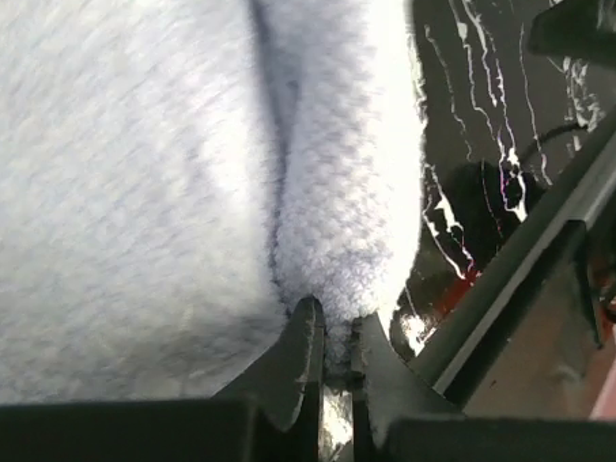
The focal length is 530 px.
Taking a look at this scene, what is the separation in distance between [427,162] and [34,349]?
15.4 cm

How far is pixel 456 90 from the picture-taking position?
227mm

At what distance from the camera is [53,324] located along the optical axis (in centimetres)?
12.2

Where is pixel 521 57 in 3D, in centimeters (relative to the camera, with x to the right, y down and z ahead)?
(10.9, -8.8, 26.6)

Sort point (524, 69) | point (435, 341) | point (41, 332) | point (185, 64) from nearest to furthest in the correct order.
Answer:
point (41, 332)
point (185, 64)
point (435, 341)
point (524, 69)

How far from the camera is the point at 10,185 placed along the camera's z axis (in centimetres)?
11.6

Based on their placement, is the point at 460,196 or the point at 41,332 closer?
the point at 41,332

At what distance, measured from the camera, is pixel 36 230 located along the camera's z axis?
4.69 inches

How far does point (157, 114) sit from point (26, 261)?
0.151 feet

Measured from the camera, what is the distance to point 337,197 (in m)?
0.144

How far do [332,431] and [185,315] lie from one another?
6.7 cm

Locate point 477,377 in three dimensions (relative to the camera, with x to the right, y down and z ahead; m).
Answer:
(0.081, 0.069, 0.243)

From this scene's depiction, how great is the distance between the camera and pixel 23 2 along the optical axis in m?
0.118

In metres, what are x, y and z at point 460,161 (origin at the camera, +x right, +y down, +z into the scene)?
(0.067, -0.031, 0.230)

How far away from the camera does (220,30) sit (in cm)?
14.7

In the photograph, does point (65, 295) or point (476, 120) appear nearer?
point (65, 295)

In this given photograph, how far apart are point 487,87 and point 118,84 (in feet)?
0.575

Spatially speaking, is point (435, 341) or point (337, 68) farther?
point (435, 341)

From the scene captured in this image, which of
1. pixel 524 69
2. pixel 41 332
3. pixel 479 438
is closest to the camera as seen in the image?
pixel 479 438

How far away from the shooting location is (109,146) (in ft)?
0.424

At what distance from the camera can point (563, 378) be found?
300mm

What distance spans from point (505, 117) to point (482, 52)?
35 millimetres

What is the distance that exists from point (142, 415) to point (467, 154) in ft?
0.713
